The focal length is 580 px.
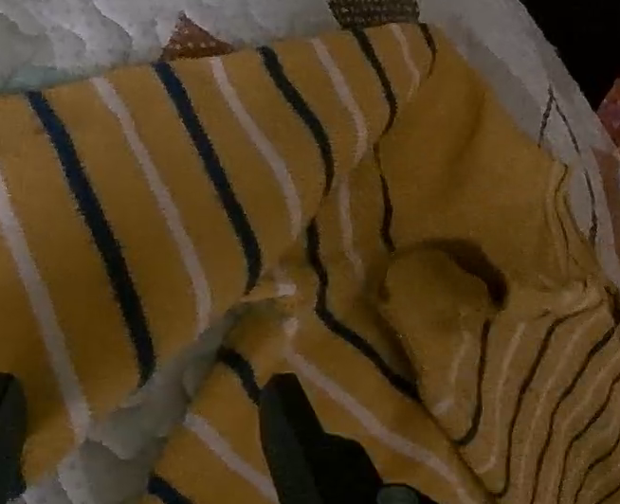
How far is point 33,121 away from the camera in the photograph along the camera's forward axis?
0.14m

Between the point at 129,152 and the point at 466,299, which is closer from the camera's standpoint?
the point at 129,152

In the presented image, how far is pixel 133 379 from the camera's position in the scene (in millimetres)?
128

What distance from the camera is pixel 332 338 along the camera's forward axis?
0.650 ft

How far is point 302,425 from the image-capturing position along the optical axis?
4.01 inches

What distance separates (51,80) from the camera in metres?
0.15

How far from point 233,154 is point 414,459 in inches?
5.27

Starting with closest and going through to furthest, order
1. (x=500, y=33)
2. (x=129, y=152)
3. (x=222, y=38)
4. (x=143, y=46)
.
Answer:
(x=129, y=152)
(x=143, y=46)
(x=222, y=38)
(x=500, y=33)

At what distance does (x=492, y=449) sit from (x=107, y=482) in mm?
173

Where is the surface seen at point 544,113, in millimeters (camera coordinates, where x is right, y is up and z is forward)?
(171, 93, 382)

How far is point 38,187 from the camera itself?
0.421ft

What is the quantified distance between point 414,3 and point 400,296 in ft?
0.55

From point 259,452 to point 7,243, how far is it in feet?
0.32

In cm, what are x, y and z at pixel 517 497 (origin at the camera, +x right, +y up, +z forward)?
(10.8, -11.7, 25.6)

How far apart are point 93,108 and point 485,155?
19.6 cm

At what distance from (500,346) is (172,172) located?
0.576 feet

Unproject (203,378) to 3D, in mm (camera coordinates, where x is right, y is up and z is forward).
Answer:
(-31, -38, 169)

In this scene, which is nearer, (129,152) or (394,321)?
(129,152)

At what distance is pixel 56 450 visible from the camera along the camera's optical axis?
0.12 metres

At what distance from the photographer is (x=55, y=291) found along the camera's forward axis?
0.395ft

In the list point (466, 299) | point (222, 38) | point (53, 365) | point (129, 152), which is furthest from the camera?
point (466, 299)

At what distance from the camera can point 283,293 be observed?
0.18 meters

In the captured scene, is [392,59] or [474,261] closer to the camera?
[392,59]
